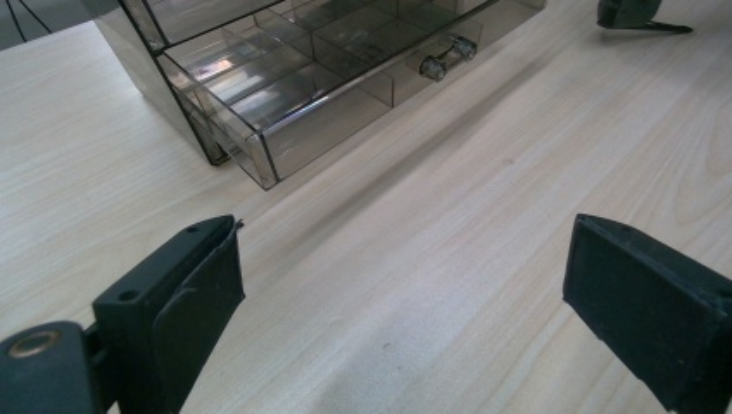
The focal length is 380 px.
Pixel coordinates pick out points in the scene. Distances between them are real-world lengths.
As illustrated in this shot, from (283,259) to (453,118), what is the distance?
137 mm

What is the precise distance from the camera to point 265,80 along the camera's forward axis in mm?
217

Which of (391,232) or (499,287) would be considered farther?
(391,232)

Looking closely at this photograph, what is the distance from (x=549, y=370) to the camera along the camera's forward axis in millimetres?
138

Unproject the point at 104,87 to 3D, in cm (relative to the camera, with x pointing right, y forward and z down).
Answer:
(-20.7, 29.3, -9.5)

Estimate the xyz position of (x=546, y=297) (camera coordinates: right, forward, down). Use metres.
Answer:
(0.075, 0.155, 0.038)

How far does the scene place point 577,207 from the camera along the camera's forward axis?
0.183 metres

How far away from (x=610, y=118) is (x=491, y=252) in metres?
0.127

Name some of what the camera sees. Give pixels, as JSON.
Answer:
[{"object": "small clear handle", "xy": [442, 57]}]

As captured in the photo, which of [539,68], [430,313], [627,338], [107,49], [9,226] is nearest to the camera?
[627,338]

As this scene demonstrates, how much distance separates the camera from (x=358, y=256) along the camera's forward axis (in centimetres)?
17.7

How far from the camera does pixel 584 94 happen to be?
24.1 cm

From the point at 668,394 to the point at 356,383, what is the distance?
100 mm

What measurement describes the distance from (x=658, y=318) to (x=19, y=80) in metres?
0.436

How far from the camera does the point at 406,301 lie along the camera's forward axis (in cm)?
16.0

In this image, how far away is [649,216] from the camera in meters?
0.176

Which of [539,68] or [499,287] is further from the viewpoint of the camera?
[539,68]

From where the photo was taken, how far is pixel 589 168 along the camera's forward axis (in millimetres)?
200
